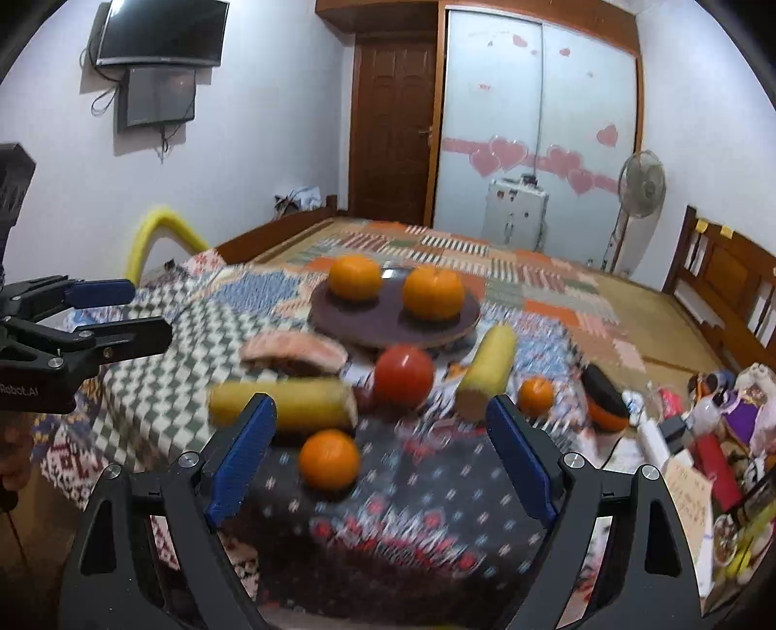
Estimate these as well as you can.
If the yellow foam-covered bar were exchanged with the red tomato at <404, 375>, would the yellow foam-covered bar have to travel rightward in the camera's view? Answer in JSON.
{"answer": "yes"}
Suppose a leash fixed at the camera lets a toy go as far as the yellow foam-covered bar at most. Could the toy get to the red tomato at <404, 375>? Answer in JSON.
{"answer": "yes"}
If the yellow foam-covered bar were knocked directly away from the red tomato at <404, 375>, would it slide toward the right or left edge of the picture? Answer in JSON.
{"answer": "left"}
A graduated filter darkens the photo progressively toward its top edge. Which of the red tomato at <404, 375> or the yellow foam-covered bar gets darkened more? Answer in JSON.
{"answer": "the yellow foam-covered bar"}
